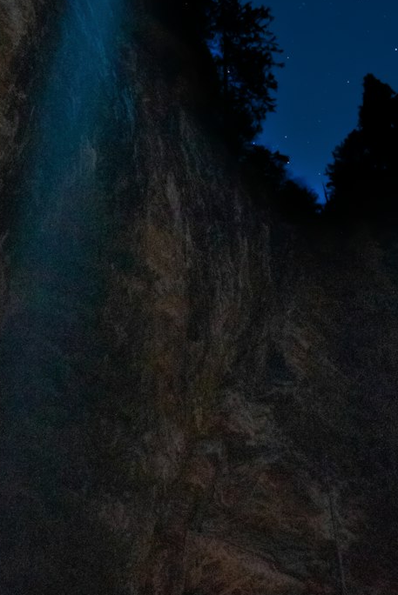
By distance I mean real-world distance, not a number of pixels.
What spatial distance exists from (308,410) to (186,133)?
24.3ft

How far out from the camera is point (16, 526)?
13224 millimetres

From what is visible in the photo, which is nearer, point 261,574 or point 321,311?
point 261,574

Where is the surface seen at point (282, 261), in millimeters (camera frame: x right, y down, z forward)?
(2318, -1059, 21269)

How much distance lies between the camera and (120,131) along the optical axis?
52.1ft

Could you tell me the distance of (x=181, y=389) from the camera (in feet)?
55.9

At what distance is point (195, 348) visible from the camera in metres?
17.5

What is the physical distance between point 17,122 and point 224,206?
8.02m

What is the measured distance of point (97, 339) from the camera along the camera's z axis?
14998 millimetres

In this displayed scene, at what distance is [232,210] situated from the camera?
19891 mm

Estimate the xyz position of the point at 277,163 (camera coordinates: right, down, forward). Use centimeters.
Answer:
(244, -419, 2335)

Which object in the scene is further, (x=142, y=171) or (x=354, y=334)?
(x=354, y=334)

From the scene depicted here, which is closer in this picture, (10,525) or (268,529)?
(10,525)

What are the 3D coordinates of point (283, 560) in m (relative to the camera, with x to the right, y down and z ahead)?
(1.71, 5.29, 16.63)

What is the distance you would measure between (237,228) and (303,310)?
2.92m

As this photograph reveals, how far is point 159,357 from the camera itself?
1640 centimetres

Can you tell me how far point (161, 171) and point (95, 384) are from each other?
5.21 m

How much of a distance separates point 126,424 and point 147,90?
7.72 metres

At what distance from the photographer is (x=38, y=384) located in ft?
45.2

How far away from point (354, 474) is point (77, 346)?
24.5 feet

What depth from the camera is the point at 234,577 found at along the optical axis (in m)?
16.1

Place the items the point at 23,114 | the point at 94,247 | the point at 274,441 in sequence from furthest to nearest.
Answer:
1. the point at 274,441
2. the point at 94,247
3. the point at 23,114

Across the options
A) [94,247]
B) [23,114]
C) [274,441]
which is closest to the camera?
[23,114]
